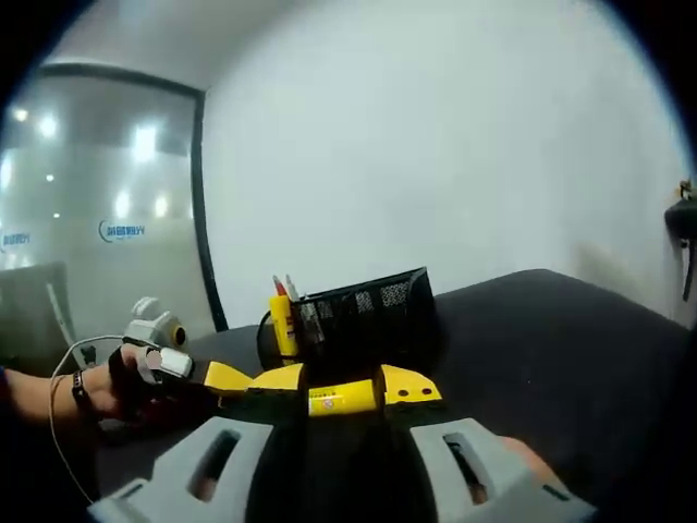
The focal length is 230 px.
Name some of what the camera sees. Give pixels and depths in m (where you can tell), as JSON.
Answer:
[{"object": "glass partition", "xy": [98, 218]}, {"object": "plain white wall", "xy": [437, 154], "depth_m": 0.531}, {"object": "holder", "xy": [365, 315]}]

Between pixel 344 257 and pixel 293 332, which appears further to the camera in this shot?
pixel 344 257

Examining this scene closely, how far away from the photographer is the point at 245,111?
2.832ft

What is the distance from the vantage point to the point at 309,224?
73.5 centimetres

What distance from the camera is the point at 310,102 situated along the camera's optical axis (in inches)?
27.39

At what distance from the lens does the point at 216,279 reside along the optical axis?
3.356 feet

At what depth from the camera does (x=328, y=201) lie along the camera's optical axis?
69.7 cm

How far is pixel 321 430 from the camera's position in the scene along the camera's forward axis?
152 millimetres

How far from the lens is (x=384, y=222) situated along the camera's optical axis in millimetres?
622

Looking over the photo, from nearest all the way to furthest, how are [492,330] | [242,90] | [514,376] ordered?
[514,376] → [492,330] → [242,90]

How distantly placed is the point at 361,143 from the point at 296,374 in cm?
67.1

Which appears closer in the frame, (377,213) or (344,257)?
(377,213)

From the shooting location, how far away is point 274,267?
0.82m

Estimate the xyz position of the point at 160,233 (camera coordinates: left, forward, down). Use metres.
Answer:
(0.878, 0.835, -0.129)

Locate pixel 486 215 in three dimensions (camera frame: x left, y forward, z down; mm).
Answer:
(-349, 492, -114)

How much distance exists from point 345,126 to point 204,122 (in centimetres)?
108.1

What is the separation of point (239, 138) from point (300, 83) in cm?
38.6

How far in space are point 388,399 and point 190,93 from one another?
189.4 centimetres
